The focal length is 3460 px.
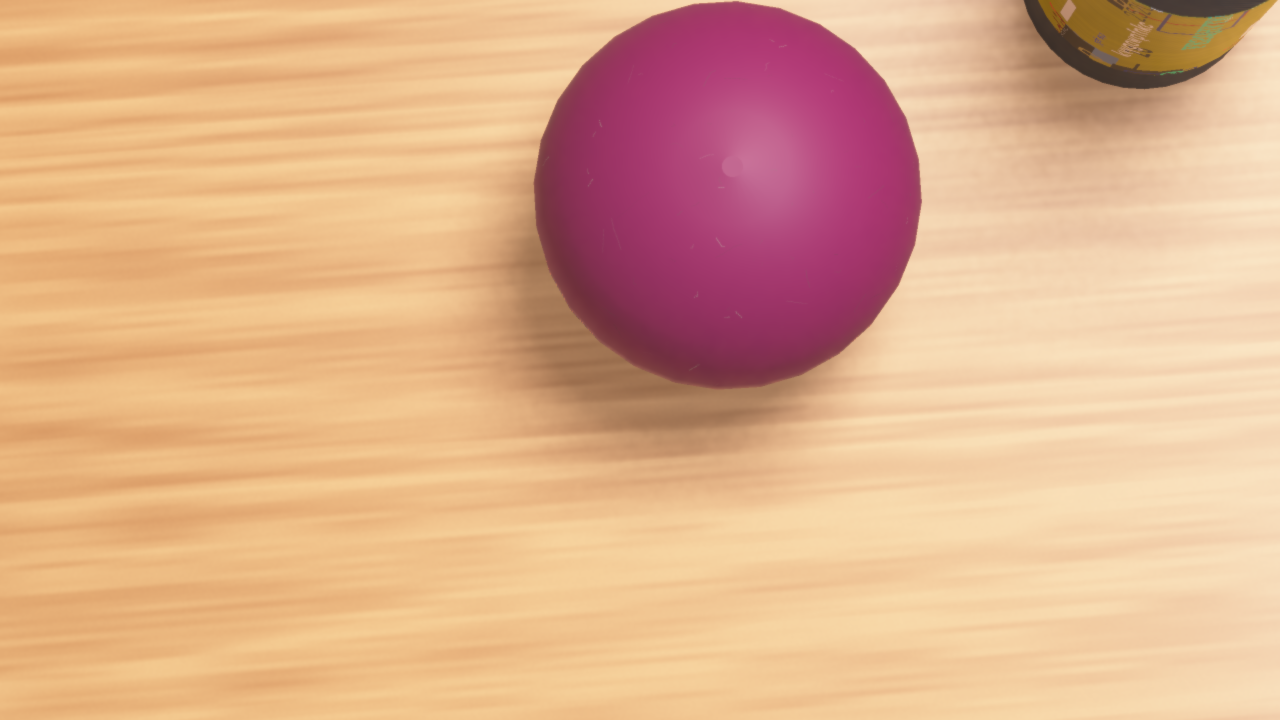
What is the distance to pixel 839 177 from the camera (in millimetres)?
568

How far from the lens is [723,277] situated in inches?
22.29

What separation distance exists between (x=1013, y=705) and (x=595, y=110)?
136mm

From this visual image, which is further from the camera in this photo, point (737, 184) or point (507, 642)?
point (507, 642)

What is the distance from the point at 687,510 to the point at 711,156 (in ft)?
0.282

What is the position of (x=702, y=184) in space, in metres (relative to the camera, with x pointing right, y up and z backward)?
(0.010, 0.029, -0.563)

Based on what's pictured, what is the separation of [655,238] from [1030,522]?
0.102 meters

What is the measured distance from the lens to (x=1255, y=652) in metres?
0.622

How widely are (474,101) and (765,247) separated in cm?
8.9

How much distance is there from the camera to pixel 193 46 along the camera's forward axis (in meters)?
0.632

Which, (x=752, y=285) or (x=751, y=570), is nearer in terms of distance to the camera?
(x=752, y=285)

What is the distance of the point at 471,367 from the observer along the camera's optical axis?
62.7 centimetres

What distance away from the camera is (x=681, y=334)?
1.885ft

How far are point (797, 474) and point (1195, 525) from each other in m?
0.072

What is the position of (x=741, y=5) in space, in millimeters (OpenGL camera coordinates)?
(17, 60, -586)

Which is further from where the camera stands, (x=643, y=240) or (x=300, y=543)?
(x=300, y=543)

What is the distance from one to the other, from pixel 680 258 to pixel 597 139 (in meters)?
0.025

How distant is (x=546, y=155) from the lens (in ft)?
1.919

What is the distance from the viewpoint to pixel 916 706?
24.46 inches

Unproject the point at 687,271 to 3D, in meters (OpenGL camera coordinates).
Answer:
(0.008, 0.014, -0.567)

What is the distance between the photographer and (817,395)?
626mm
